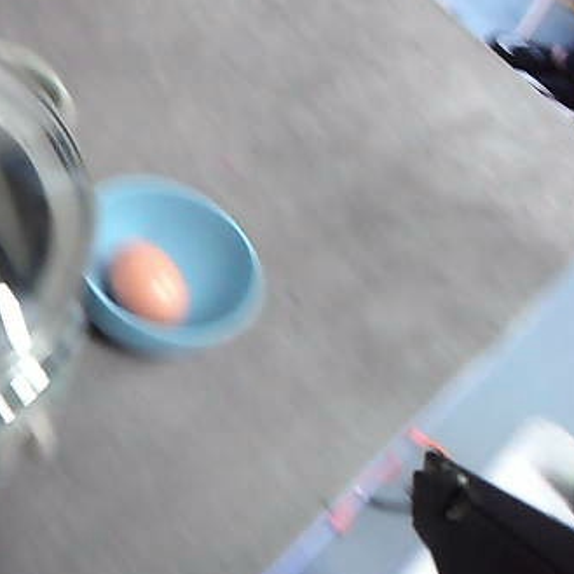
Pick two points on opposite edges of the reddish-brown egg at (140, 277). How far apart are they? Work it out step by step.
Real size: about 5.8 cm
Edge pixels: (110, 258), (188, 307)
Size in the image = sqrt((188 - 110)^2 + (307 - 258)^2) = 92 px
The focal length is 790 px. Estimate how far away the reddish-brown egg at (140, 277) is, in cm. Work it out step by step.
Distance from the camera = focal length * real size / size in the image = 790 * 5.8 / 92 = 49.8 cm
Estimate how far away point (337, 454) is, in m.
0.50
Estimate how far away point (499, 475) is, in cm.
55.0
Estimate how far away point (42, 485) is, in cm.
41.9
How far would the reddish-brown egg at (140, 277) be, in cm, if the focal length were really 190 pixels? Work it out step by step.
Distance from the camera = focal length * real size / size in the image = 190 * 5.8 / 92 = 12.0 cm
